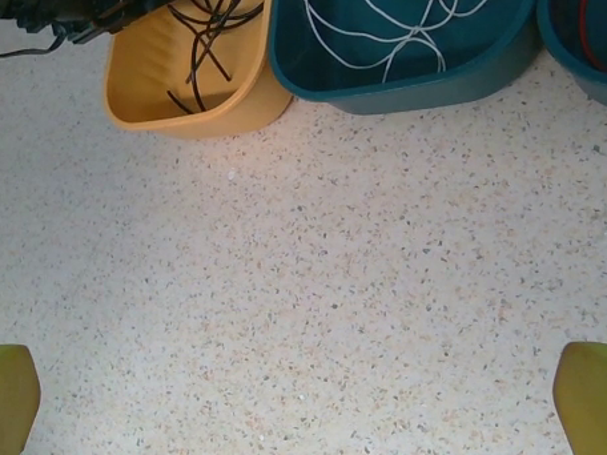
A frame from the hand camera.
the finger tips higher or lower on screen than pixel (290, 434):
higher
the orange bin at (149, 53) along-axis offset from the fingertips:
15.7 in
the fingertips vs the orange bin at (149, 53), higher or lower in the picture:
lower
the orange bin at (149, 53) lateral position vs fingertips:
left: 5.0 in
